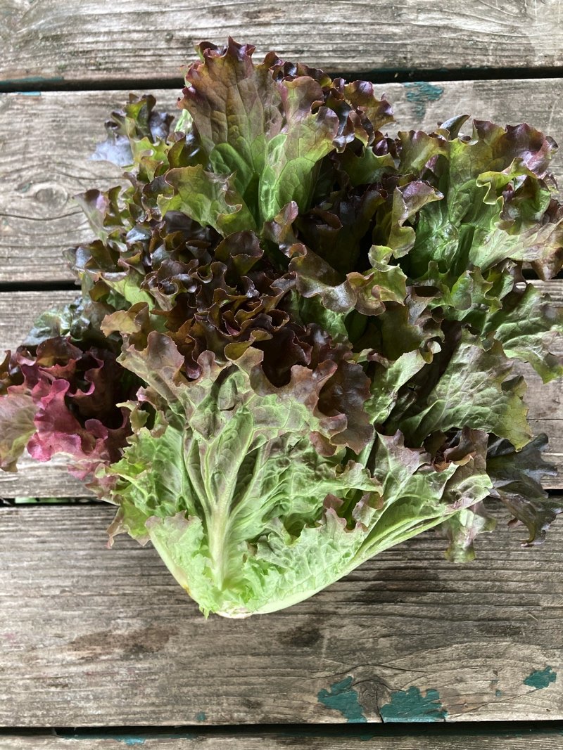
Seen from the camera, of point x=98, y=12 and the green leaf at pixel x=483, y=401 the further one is point x=98, y=12.
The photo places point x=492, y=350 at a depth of 58 centimeters.
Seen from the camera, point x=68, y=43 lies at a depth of 77 centimeters.
